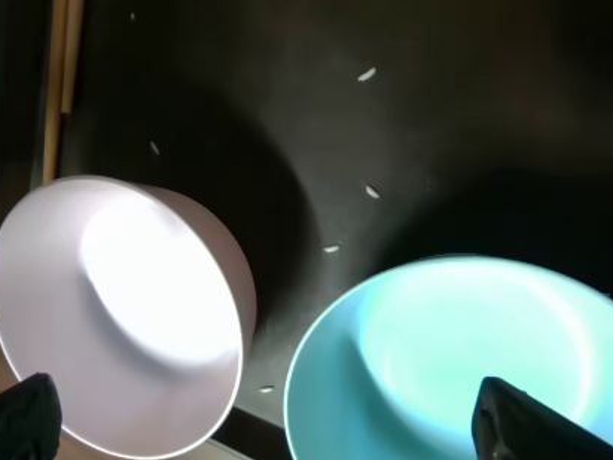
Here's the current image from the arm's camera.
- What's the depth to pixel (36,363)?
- around 20.9 cm
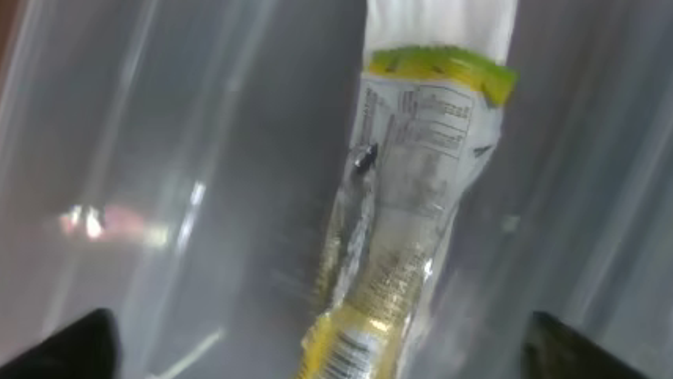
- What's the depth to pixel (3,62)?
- around 22.5 cm
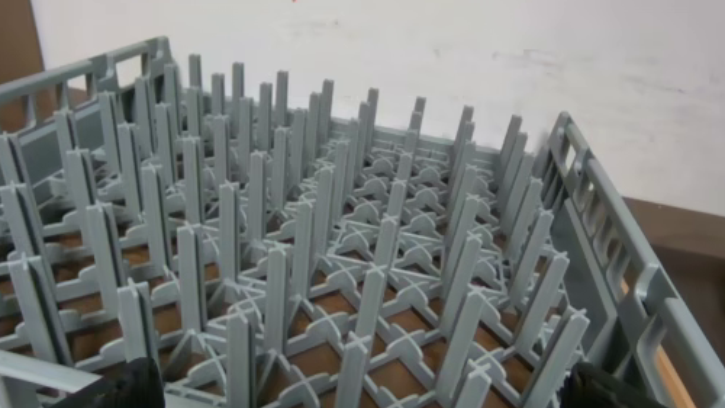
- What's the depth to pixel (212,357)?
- around 28.5 cm
